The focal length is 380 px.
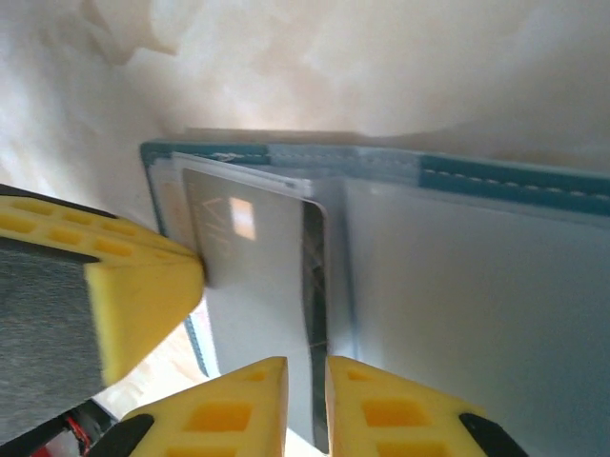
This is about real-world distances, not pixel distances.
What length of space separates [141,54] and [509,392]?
0.137 meters

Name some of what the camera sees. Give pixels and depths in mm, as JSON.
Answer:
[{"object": "black card", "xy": [315, 276], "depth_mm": 94}]

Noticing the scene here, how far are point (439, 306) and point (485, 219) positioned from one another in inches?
0.95

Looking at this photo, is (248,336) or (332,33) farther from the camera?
(248,336)

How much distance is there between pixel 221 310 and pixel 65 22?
11.4cm

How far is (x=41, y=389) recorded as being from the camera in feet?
0.301

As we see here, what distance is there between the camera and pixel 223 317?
0.130 m

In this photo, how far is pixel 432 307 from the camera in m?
0.089

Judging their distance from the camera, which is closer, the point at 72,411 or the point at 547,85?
the point at 547,85

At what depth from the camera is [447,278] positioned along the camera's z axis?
3.29 inches

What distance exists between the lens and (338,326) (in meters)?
0.102

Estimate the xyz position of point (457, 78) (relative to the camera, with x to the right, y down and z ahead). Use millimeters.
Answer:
(28, -28, 68)

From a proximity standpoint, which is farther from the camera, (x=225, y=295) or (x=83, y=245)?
(x=225, y=295)

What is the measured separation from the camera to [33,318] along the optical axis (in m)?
0.086

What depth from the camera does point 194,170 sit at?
0.108 metres

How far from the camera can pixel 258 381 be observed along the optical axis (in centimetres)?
7.7

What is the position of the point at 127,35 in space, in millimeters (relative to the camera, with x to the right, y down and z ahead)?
(-55, -61, 114)

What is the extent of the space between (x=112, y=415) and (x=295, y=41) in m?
0.348
